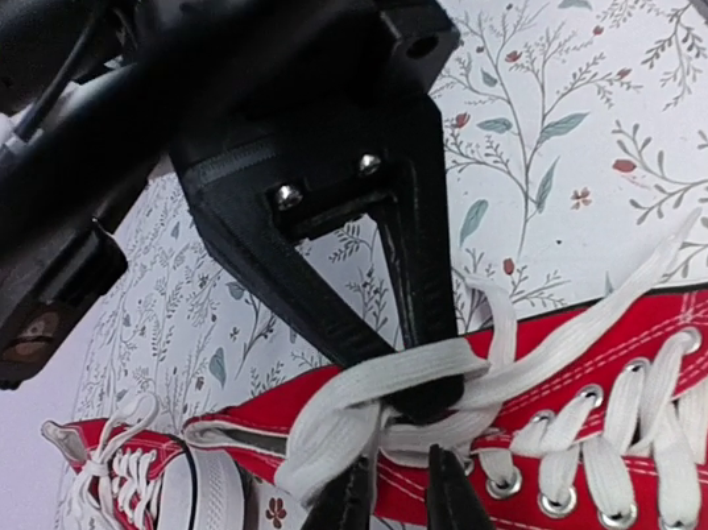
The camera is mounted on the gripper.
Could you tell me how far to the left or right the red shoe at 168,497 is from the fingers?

My estimate is 12.1 cm to the left.

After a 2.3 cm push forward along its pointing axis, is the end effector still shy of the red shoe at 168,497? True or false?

true

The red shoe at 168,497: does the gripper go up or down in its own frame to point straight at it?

Go down.

